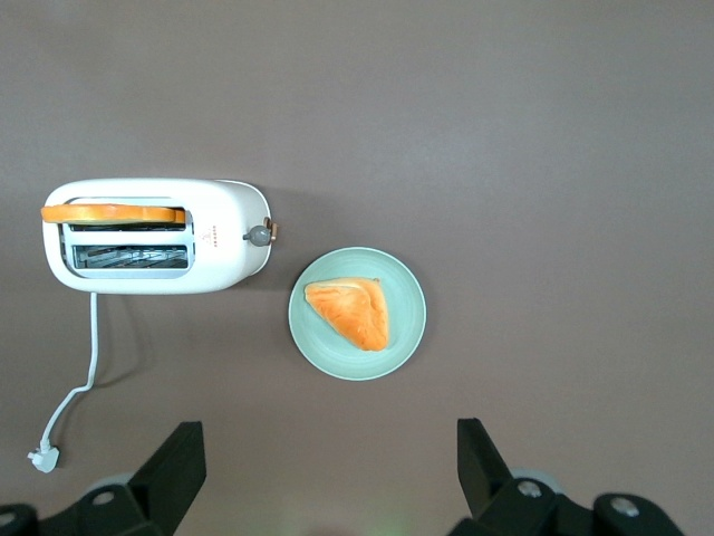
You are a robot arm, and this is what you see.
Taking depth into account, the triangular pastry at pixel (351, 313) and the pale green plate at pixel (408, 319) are nine centimetres apart.
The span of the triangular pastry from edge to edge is ten centimetres.
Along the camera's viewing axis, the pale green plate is sixty-four centimetres out.
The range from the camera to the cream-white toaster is forty-seven centimetres.
